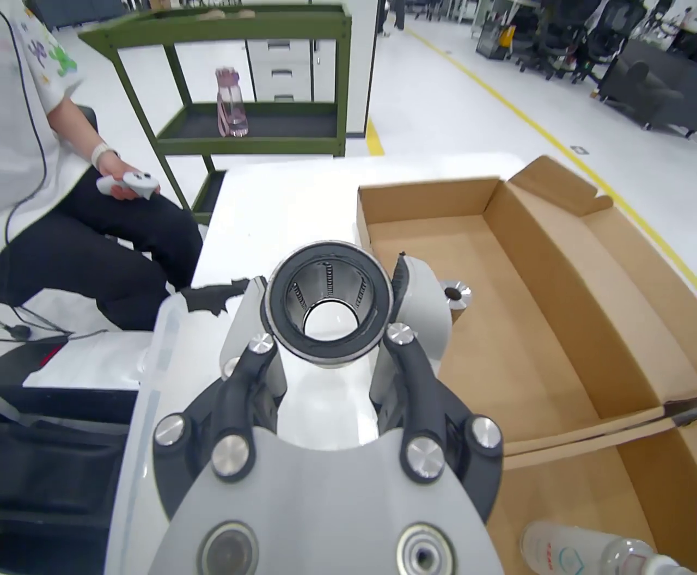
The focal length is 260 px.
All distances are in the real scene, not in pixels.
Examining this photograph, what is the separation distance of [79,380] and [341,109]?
952 mm

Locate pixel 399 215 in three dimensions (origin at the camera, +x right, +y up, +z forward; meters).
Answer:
(0.085, 0.097, 0.396)

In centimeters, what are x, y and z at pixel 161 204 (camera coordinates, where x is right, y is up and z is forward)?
(-43.5, 17.9, 60.4)

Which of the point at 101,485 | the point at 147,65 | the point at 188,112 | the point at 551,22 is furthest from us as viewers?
the point at 147,65

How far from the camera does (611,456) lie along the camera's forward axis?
21.8 cm

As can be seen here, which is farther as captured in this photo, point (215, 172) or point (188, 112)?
point (215, 172)

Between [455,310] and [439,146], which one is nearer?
[455,310]

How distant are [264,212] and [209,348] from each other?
9.57 inches

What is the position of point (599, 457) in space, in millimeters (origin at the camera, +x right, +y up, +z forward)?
(240, -166, 219)

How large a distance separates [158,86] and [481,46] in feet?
11.70

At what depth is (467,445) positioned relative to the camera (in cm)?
6.5

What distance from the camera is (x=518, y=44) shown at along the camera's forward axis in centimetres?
259.5

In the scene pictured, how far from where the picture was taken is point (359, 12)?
4.081 feet

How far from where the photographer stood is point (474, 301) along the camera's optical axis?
0.32m

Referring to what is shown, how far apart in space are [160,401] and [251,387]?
0.17 meters

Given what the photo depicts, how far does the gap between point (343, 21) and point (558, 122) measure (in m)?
2.21

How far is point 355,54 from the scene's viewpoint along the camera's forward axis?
1399 mm

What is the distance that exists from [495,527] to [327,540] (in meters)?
0.25

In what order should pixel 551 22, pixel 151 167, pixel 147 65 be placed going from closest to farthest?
pixel 151 167
pixel 551 22
pixel 147 65

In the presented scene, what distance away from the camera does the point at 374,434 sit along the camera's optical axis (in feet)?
0.79

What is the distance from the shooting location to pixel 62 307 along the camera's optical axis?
3.067 ft

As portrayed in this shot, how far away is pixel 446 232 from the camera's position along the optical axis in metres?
0.39

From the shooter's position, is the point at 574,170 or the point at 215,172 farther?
the point at 574,170
